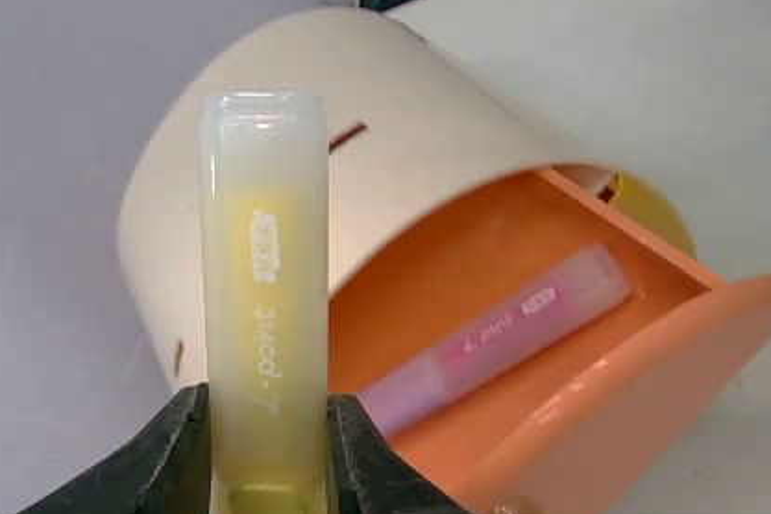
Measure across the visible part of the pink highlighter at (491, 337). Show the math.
Real size ≈ 2.2 cm
Opposite edges: (479, 316), (510, 367)
Size in the image = √((510 - 479)² + (367 - 316)²) = 60 px
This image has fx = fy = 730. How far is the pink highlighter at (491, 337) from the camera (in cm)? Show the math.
Distance = focal length · real size / size in the image = 730 · 2.2 / 60 = 26.8 cm
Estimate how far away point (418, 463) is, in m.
0.280
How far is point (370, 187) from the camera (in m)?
0.256
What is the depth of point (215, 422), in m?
0.146
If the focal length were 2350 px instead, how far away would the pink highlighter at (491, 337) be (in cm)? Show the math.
Distance = focal length · real size / size in the image = 2350 · 2.2 / 60 = 86.2 cm
